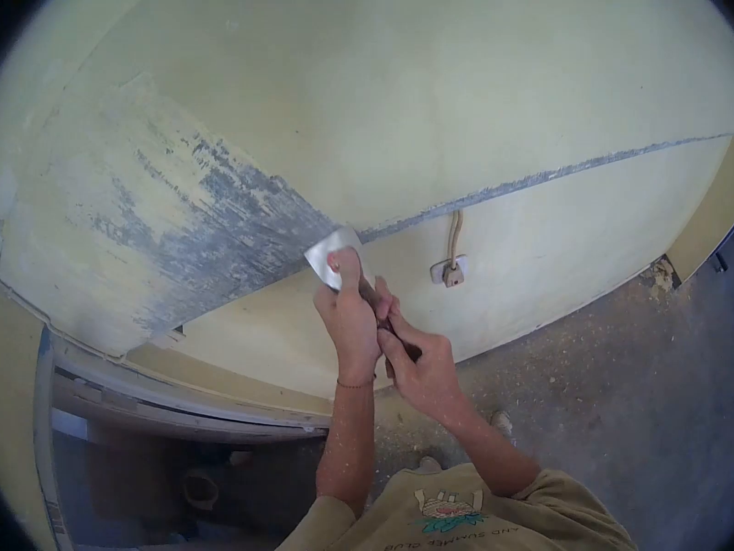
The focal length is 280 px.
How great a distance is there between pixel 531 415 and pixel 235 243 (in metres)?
1.492

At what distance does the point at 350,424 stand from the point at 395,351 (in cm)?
10.2

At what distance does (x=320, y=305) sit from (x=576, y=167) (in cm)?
37.0

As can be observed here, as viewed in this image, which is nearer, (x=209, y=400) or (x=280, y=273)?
(x=280, y=273)

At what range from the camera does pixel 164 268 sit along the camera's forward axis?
27.2 cm

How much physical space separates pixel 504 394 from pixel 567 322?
54.7 centimetres

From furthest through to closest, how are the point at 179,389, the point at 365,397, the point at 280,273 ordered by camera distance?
the point at 179,389, the point at 280,273, the point at 365,397

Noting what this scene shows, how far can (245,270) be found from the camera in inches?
12.45

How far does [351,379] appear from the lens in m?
0.280

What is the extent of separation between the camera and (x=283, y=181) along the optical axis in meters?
0.233

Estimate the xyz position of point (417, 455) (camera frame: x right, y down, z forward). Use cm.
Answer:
(25.7, 95.1, 126.1)

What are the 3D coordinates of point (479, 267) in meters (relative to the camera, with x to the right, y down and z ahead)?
(0.247, -0.019, 0.586)

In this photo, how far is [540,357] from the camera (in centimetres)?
124.5

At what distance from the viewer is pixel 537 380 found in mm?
1191

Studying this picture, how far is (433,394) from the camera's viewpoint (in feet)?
0.874

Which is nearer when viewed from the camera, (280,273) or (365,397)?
(365,397)

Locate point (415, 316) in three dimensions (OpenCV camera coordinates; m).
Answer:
(0.127, 0.109, 0.738)

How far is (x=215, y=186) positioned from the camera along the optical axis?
8.42 inches

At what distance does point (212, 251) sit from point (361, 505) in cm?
38.9

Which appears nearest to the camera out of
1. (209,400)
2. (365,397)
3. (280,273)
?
(365,397)

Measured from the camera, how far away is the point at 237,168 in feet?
0.677

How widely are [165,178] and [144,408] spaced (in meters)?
0.712
